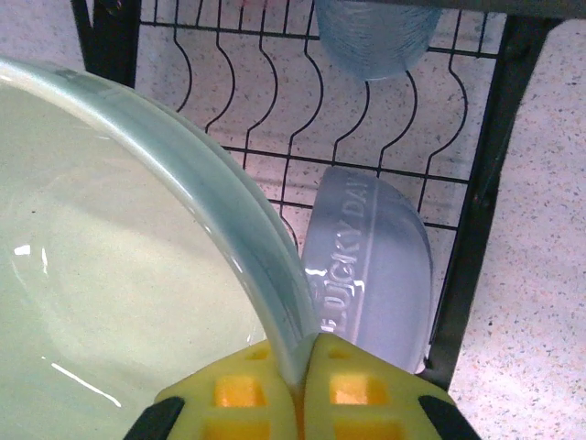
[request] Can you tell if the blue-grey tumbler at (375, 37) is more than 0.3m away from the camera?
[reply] no
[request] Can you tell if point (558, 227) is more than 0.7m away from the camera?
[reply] no
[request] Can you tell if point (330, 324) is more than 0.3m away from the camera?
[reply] no
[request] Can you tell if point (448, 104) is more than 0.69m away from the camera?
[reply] no
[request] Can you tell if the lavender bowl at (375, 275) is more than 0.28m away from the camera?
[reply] no
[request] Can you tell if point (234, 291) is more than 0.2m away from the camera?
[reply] no
